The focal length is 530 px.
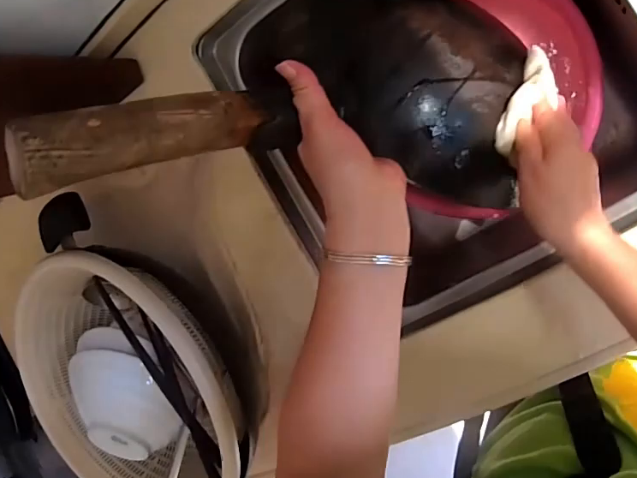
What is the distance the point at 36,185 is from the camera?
226 mm

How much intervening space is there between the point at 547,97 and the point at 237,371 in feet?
1.339

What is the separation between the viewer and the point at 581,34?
1.520ft

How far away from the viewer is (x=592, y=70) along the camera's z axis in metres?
0.470

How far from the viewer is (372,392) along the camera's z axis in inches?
13.08

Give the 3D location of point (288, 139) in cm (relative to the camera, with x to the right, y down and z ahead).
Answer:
(-2.0, -6.4, 34.0)

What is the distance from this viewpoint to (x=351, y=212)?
33.0 centimetres

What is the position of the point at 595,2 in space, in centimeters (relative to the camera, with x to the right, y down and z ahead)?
(27.7, -24.7, 44.9)

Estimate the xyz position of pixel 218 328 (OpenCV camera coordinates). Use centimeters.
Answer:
(-10.7, 9.3, 54.7)

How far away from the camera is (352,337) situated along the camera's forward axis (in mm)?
331

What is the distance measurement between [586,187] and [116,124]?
0.296m

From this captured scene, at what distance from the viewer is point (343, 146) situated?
331 millimetres

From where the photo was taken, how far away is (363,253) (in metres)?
0.332

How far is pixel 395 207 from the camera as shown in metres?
0.343
